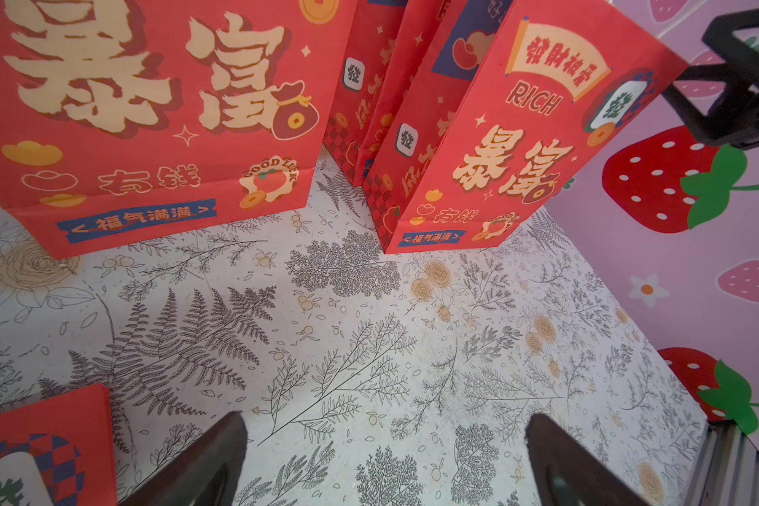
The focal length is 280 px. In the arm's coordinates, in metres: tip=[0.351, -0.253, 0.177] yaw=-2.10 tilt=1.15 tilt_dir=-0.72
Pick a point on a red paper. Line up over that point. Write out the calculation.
Red paper: pixel (60, 429)
Spot straight below the gripper: (313, 461)
Error right in the image: about -0.154 m
Error up in the image: about 0.010 m
Image right, in the arm's axes = (cos(yaw), sin(yaw)) = (cos(-2.10), sin(-2.10)) = (-0.505, -0.863)
Image up, in the arm's axes = (-sin(yaw), cos(yaw)) = (0.863, -0.505)
Move = error right * image right + error up * image up = -0.154 * (-0.505, -0.863) + 0.010 * (0.863, -0.505) = (0.086, 0.128) m
New position = tip + move = (0.351, -0.253) + (0.086, 0.128) = (0.437, -0.125) m
Distance to move = sqrt(0.086^2 + 0.128^2) = 0.154 m
Lined up already (within 0.02 m)? 0.154 >= 0.02, so no
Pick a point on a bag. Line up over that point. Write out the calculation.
Bag: pixel (485, 150)
Spot straight below the gripper: (313, 461)
Error right in the image: about 0.091 m
Error up in the image: about 0.211 m
Image right, in the arm's axes = (cos(yaw), sin(yaw)) = (cos(-2.10), sin(-2.10)) = (-0.505, -0.863)
Image up, in the arm's axes = (-sin(yaw), cos(yaw)) = (0.863, -0.505)
Move = error right * image right + error up * image up = 0.091 * (-0.505, -0.863) + 0.211 * (0.863, -0.505) = (0.136, -0.185) m
New position = tip + move = (0.351, -0.253) + (0.136, -0.185) = (0.487, -0.438) m
Distance to move = sqrt(0.136^2 + (-0.185)^2) = 0.230 m
Lined up already (within 0.02 m)? 0.230 >= 0.02, so no
